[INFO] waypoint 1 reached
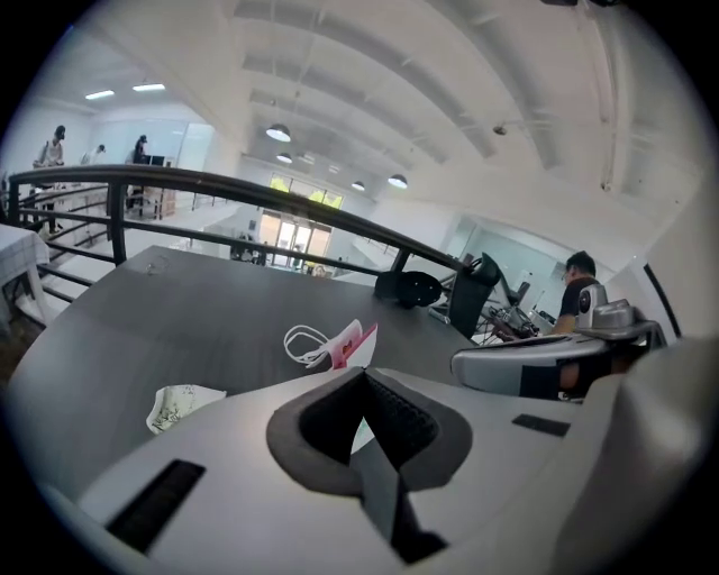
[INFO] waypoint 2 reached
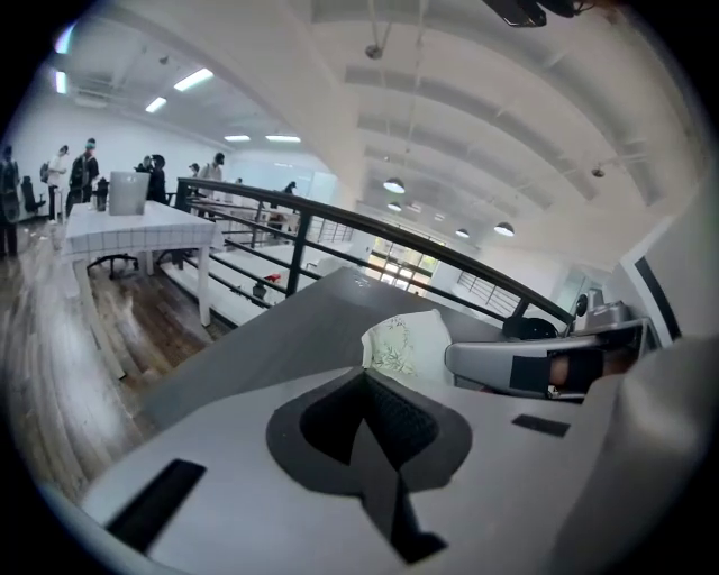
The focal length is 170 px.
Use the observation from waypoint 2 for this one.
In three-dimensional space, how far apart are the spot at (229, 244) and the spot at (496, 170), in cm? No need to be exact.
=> Approximately 545 cm
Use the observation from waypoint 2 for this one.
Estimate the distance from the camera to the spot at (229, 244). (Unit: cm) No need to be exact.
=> Approximately 104 cm
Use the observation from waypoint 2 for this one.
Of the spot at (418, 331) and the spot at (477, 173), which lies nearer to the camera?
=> The spot at (418, 331)
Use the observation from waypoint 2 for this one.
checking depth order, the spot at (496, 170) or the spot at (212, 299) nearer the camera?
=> The spot at (212, 299)
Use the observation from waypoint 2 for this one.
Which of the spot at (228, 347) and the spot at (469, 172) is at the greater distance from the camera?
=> The spot at (469, 172)
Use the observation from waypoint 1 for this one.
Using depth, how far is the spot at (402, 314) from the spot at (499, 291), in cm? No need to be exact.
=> Approximately 134 cm
